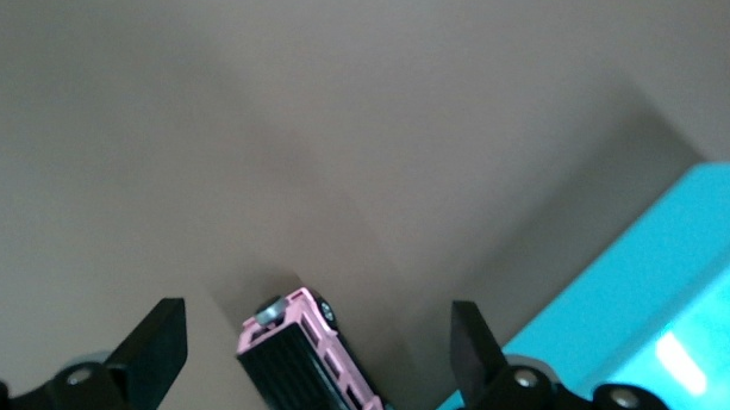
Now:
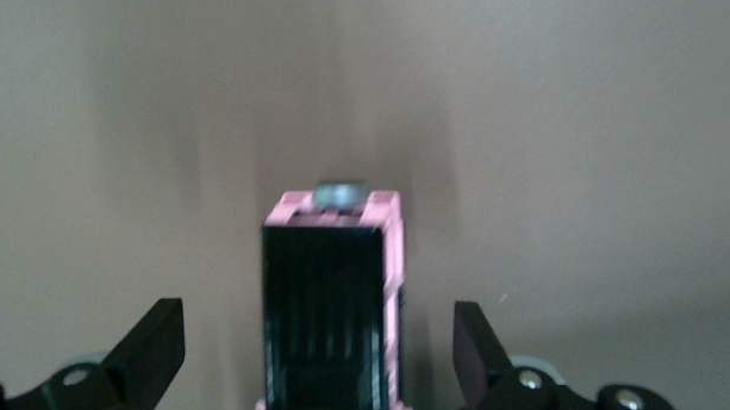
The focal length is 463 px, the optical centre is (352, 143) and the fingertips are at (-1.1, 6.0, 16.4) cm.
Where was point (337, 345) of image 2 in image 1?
[309, 394]
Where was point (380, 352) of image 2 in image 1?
[333, 386]
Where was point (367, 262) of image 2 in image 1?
[297, 344]
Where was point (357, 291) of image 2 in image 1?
[302, 361]
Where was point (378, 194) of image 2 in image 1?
[292, 297]
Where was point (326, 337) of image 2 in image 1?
[301, 393]
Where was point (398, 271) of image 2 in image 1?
[327, 329]
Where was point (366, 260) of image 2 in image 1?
[296, 343]
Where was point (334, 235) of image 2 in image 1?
[274, 339]
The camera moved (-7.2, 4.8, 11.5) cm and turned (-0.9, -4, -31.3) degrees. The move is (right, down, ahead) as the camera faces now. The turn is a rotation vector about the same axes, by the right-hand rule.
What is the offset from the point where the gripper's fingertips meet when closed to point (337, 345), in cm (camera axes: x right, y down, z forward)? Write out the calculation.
Match in image 1: (309, 394)
Lens distortion: small
Corrected for the turn = (309, 394) rotated by (0.9, 4, 31.3) degrees = (221, 333)
Shift in x = 221 - 337 = -116 px
Pixels from centre = 221 - 352 = -131 px
Depth = (focal length * move right - pixels from centre * move ahead) / shift = (463 * (-7.2) - (-131) * 11.5) / (-116) = (-3333.6 - (-1506.5)) / (-116) = -1827.1 / (-116) = 15.8 cm
Right of the camera = (x - centre x) * depth / focal length = (337 - 352) * 15.8 / 463 = -0.5 cm
Down from the camera = (y - centre y) * depth / focal length = (345 - 143) * 15.8 / 463 = 6.9 cm
From the fingertips = (right, down, depth) - fingertips = (-0.5, 6.9, 15.8) - (-1.1, 6.0, 16.4) = (0.6, 0.9, -0.6) cm
Between the fingers? yes
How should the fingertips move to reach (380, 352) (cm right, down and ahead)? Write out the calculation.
Match in image 1: (333, 386)
Lens distortion: small
Corrected for the turn = (333, 386) rotated by (0.9, 4, 31.3) degrees = (244, 339)
Shift in x = 244 - 380 = -136 px
Pixels from centre = 244 - 352 = -108 px
Depth = (focal length * move right - pixels from centre * move ahead) / shift = (463 * (-7.2) - (-108) * 11.5) / (-136) = (-3333.6 - (-1242)) / (-136) = -2091.6 / (-136) = 15.4 cm
Right of the camera = (x - centre x) * depth / focal length = (380 - 352) * 15.4 / 463 = 0.9 cm
Down from the camera = (y - centre y) * depth / focal length = (352 - 143) * 15.4 / 463 = 7.0 cm
From the fingertips = (right, down, depth) - fingertips = (0.9, 7.0, 15.4) - (-1.1, 6.0, 16.4) = (2.0, 1.0, -1.0) cm
Between the fingers? yes
